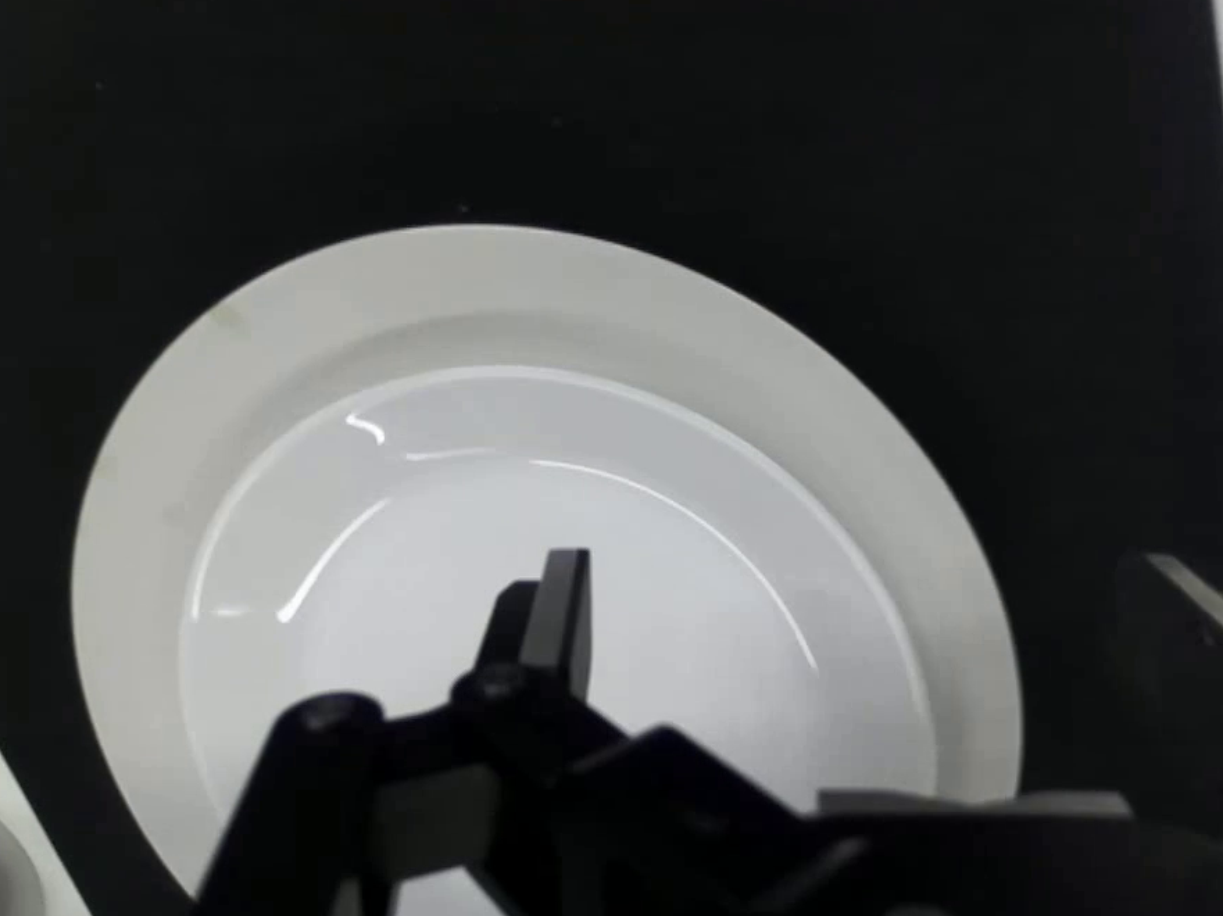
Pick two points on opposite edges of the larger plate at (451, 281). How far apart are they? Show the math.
Real size ≈ 21.5 cm
Opposite edges: (71, 587), (947, 487)
Apparent size = √((947 − 71)² + (587 − 487)²) = 882 px
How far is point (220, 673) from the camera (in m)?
0.262
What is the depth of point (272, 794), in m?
0.095
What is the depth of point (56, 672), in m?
0.294
